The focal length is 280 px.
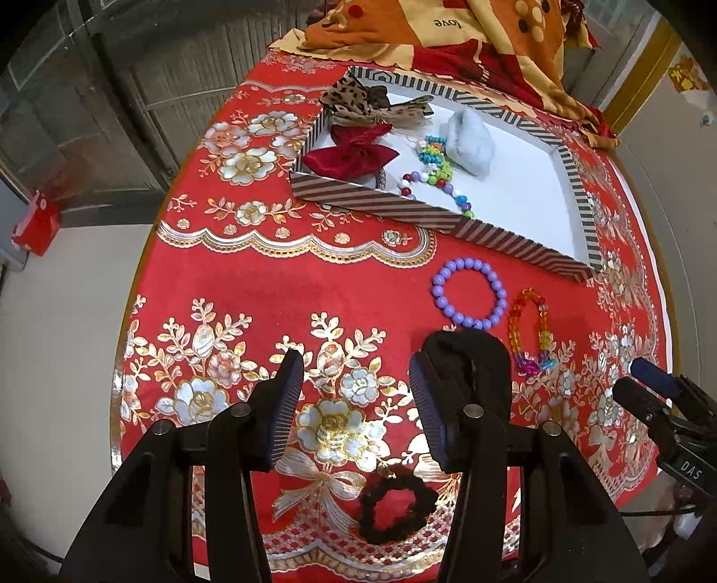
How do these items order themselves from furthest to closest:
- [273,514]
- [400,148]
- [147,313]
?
[400,148]
[147,313]
[273,514]

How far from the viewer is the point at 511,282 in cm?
23.1

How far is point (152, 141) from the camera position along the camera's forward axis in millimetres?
789

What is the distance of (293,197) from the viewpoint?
243 mm

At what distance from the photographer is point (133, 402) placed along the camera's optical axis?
0.164 m

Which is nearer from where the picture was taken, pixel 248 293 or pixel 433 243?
pixel 248 293

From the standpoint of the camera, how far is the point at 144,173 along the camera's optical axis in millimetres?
913

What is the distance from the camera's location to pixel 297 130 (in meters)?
0.274

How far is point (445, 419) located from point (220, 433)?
0.067 m

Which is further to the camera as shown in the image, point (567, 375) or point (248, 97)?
point (248, 97)

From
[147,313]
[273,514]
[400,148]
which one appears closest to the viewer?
[273,514]

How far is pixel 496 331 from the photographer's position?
21.4 cm

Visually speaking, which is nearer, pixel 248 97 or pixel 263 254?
pixel 263 254

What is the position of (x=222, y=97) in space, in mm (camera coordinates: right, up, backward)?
(-440, 652, -672)

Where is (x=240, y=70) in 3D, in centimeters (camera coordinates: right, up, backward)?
(-34.6, 67.3, -57.9)

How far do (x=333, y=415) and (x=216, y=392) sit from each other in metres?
0.091

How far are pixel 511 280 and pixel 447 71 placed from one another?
0.387 m

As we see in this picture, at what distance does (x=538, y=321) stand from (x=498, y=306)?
0.055 meters

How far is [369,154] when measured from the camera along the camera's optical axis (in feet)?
0.742

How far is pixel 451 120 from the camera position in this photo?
261mm

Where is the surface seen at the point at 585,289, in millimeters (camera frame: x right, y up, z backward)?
(270, 4, -239)

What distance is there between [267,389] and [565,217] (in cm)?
37.4

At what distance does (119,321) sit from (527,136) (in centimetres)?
159.0
